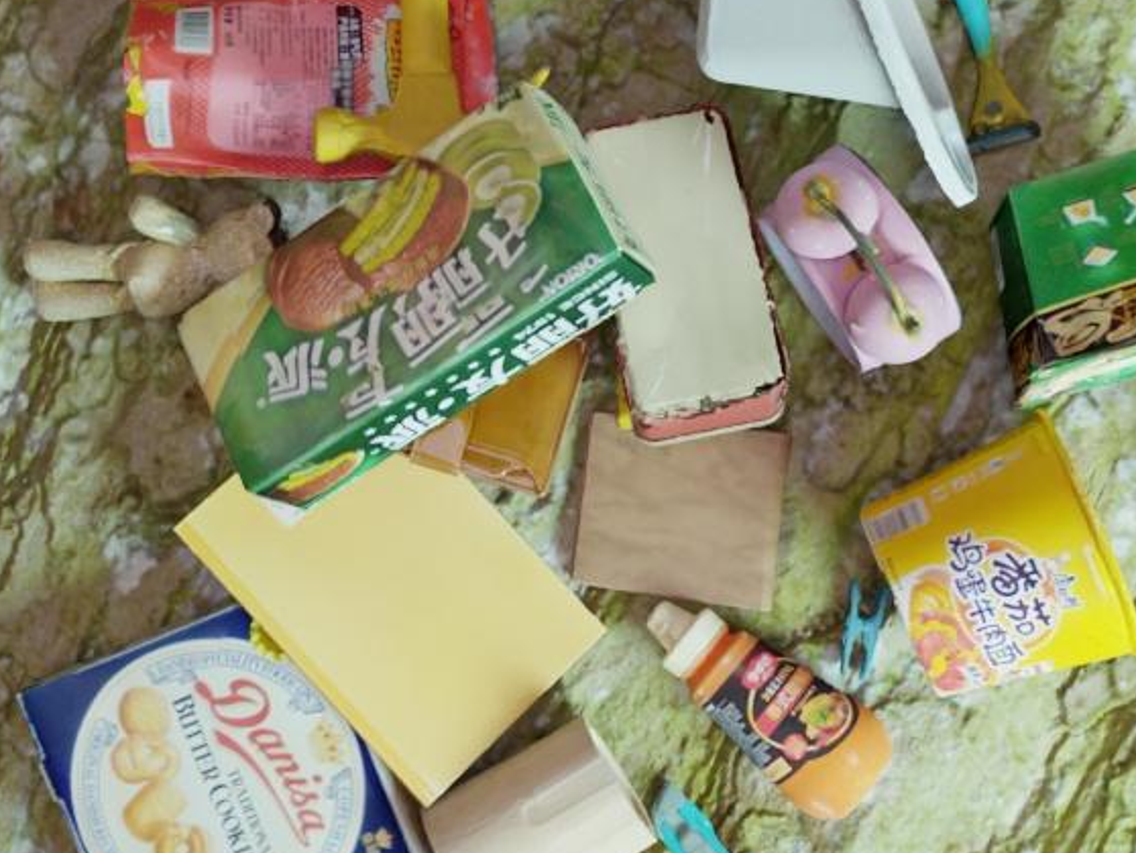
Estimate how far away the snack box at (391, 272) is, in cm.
98.1
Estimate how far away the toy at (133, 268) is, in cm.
105.1
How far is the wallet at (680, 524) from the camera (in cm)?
104.6
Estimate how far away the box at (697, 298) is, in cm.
99.1
